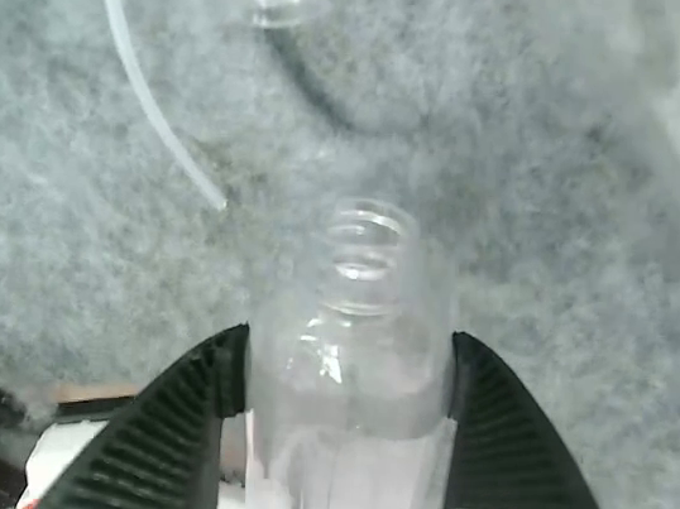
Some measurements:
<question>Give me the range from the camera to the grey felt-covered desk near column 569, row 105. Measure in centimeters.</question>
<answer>Looks like 12.8 cm.</answer>
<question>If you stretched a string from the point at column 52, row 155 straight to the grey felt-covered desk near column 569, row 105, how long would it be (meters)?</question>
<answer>roughly 0.126 m</answer>
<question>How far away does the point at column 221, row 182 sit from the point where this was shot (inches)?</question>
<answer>Close to 5.7 in.</answer>
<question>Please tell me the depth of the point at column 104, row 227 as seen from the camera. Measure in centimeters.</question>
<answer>Estimated at 15.8 cm.</answer>
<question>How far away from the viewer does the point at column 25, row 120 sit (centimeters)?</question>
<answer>About 14.0 cm from the camera.</answer>
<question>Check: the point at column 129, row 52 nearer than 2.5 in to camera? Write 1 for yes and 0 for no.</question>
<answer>0</answer>
